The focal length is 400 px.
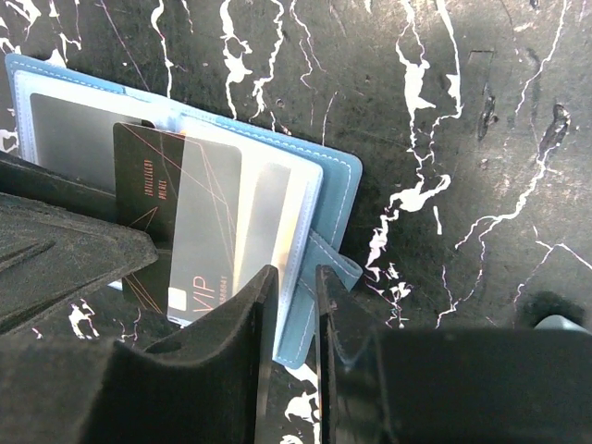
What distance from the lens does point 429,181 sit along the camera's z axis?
5.57 inches

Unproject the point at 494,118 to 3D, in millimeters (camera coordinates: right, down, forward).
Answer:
(64, -33, 127)

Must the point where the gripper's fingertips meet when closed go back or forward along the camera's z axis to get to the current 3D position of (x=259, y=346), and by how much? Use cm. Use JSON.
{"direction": "back", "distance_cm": 3.8}

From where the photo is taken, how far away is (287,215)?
15.0 cm

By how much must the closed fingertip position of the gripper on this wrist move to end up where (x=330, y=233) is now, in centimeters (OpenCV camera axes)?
(1.4, -1.5, 0.7)

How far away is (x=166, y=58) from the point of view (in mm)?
158

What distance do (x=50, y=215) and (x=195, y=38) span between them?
0.264 feet

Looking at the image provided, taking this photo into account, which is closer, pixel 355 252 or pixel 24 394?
pixel 24 394

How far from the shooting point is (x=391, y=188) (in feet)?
0.483

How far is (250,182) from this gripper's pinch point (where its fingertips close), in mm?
37

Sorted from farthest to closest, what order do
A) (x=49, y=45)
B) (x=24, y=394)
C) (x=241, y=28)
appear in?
1. (x=49, y=45)
2. (x=241, y=28)
3. (x=24, y=394)

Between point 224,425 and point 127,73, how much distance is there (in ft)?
0.482

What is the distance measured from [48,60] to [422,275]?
18.2 centimetres

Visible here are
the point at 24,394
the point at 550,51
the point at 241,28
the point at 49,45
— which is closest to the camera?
the point at 24,394

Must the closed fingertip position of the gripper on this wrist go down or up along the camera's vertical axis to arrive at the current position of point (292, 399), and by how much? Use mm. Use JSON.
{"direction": "down", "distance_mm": 73}

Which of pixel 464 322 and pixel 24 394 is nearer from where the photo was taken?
pixel 24 394

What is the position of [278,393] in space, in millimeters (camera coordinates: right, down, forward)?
(-9, 90, 209)

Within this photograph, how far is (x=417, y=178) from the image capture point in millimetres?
142

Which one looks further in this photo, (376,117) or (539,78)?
(376,117)

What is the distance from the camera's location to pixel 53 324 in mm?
251

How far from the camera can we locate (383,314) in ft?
0.554

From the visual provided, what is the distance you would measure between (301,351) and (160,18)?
0.495 feet

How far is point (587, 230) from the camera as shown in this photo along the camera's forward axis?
0.425 feet

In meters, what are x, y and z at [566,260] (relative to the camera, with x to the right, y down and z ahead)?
(0.095, 0.014, 0.135)

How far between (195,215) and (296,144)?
0.049 metres

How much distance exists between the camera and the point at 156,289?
18.2 centimetres
